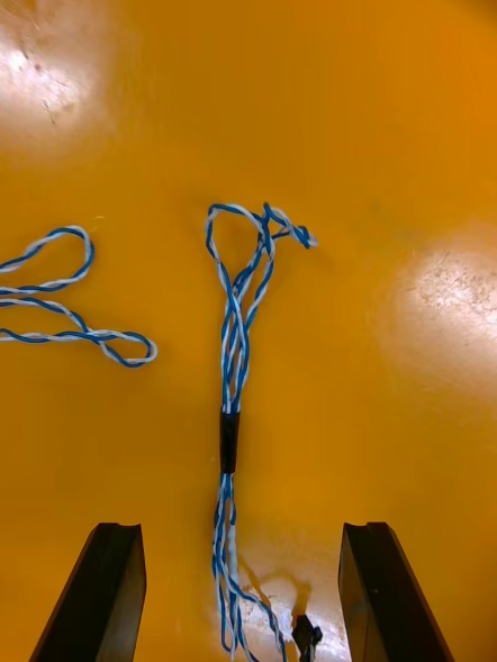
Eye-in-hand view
The spot at column 317, row 43 is at a depth of 11.6 centimeters.
Straight-line distance, the spot at column 455, row 431 to the spot at column 81, row 424: 11.7 centimeters.
The spot at column 2, row 642 and the spot at column 191, row 247 sit about 14.7 centimeters from each other.
Looking at the spot at column 2, row 642 and the spot at column 191, row 247, the camera sits closer to the spot at column 191, row 247.
The spot at column 159, row 214 is at a depth of 12.3 centimeters.
